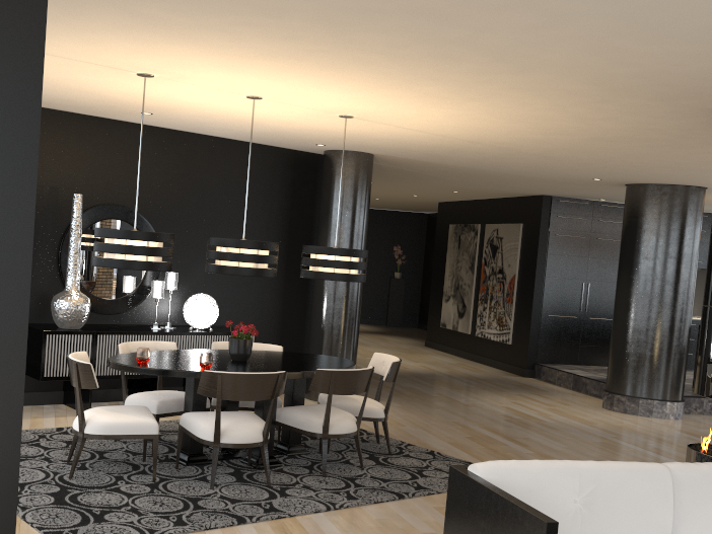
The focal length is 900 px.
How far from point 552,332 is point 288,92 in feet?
27.2

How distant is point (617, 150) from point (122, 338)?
4.74m

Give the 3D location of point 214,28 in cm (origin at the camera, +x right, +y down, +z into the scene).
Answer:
(-73, -123, 464)

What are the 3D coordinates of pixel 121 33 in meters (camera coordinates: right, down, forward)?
(-1.29, -1.27, 4.90)

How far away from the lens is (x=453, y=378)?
1267cm

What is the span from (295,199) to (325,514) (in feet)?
16.5

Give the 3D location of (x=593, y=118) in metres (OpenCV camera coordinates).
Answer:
(1.68, -1.05, 6.50)

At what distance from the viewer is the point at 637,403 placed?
10.7 m

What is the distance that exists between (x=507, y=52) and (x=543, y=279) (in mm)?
9132

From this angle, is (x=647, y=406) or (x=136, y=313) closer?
(x=136, y=313)

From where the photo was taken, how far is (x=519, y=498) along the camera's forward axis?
12.4 ft

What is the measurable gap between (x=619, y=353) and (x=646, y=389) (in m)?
0.53

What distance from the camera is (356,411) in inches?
283

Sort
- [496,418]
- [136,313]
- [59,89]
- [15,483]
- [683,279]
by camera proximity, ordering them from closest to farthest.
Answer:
[15,483] → [59,89] → [136,313] → [496,418] → [683,279]

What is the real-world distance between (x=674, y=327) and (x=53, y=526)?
314 inches

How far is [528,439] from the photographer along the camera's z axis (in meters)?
8.63

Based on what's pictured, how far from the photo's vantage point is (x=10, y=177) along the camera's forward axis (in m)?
2.76

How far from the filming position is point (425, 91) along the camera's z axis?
19.6ft

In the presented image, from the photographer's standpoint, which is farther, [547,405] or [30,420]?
[547,405]

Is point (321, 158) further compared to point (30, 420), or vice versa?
point (321, 158)

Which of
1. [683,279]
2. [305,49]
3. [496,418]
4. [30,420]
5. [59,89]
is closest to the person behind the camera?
[305,49]

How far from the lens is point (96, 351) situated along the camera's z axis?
7.88 m

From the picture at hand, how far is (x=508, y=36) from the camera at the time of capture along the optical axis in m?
4.40
